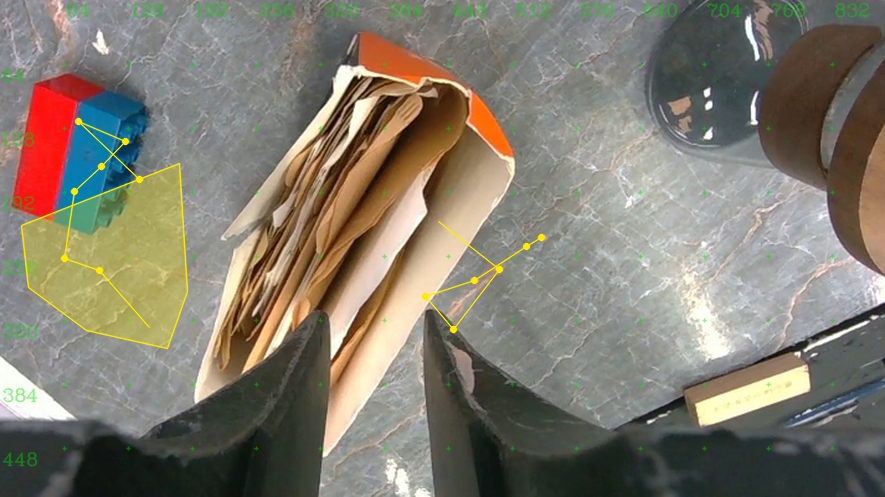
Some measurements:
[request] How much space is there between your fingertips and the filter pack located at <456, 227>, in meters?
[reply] 0.040 m
